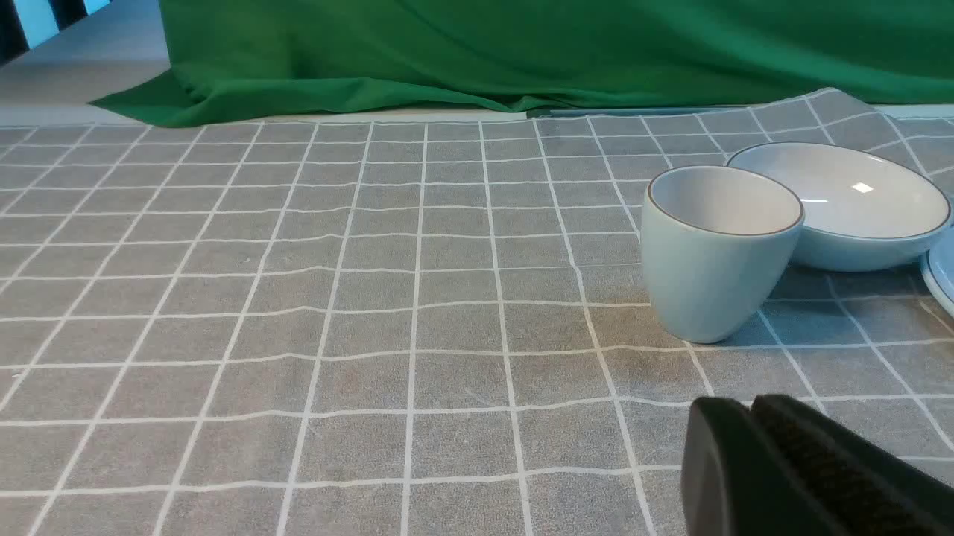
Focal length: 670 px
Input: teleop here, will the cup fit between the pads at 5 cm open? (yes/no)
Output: No
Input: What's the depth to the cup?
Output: 30.9 cm
